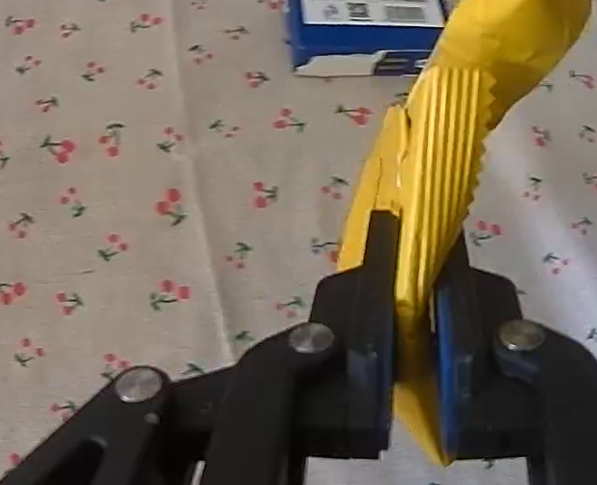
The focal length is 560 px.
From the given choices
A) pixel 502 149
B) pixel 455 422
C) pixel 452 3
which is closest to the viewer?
pixel 455 422

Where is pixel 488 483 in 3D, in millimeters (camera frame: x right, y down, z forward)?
(76, 112, 222)

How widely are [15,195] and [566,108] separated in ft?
0.982

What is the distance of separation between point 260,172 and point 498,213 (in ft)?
0.394

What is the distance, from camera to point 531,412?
70 mm

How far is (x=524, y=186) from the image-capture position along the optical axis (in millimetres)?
268

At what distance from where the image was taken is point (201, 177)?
0.259 metres

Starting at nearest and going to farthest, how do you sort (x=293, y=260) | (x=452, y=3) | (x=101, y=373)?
(x=101, y=373), (x=293, y=260), (x=452, y=3)

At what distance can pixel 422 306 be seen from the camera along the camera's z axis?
0.296 ft

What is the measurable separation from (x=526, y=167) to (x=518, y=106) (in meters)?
0.038

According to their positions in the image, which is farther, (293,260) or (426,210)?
(293,260)

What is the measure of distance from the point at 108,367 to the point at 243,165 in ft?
0.374

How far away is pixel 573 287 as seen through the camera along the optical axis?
25.1cm

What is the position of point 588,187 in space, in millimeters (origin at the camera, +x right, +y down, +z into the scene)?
(152, -24, 266)

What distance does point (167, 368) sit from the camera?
0.750ft

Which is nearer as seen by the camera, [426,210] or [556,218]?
[426,210]

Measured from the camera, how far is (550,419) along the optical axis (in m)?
0.063

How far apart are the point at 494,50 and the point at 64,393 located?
21.5 cm

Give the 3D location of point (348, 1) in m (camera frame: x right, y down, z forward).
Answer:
(0.024, -0.128, 0.277)

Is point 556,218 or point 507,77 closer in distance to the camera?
point 507,77

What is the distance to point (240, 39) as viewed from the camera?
0.940ft

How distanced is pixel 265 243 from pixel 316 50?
0.099 m

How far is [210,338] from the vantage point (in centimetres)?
23.5
